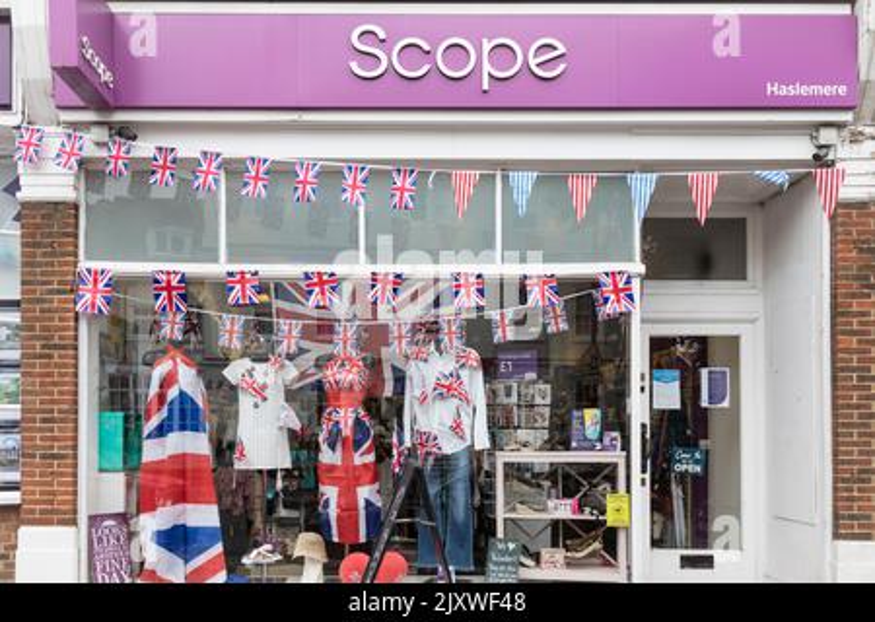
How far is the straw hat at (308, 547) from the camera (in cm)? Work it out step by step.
Edges: (292, 551), (326, 551)
True size ≈ 26.9 cm
Apparent size = 326 - 292 = 34 px
Focal length ≈ 930 px
Distance = focal length · true size / apparent size = 930 · 26.9 / 34 = 735.8 cm
